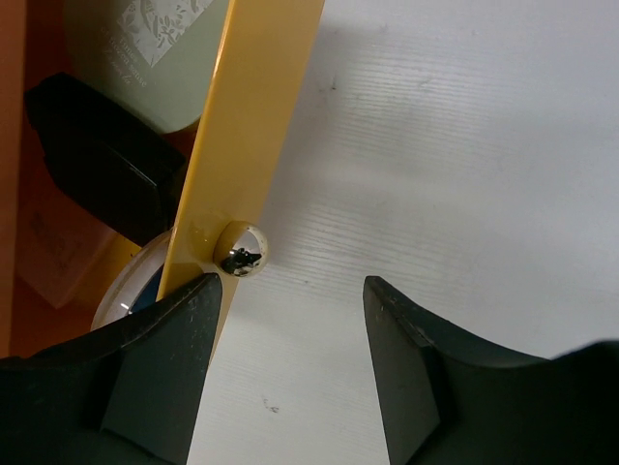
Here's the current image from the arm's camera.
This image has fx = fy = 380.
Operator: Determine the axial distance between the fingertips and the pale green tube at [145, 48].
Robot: 0.081 m
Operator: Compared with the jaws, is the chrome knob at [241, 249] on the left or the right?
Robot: left
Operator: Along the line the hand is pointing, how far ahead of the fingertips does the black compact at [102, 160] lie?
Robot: 0.051 m
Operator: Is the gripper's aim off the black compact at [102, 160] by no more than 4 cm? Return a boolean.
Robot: false
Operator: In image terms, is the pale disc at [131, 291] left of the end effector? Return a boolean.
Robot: true
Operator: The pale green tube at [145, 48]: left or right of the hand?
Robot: left
